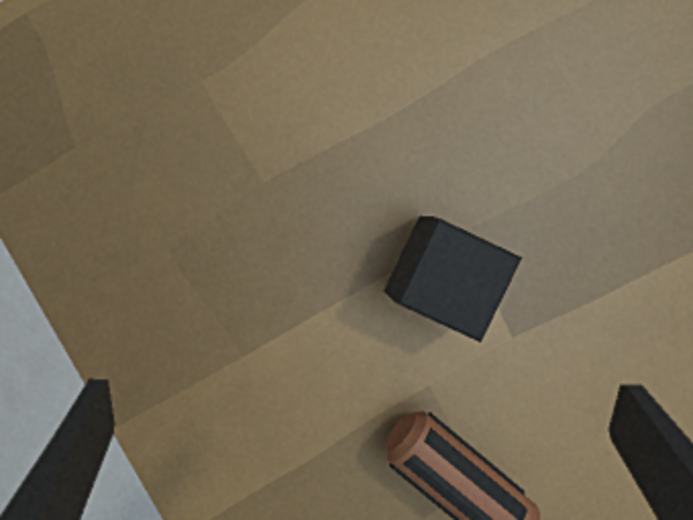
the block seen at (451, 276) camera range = 22.2 cm
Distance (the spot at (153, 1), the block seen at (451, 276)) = 15.1 cm
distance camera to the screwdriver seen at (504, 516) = 24.1 cm
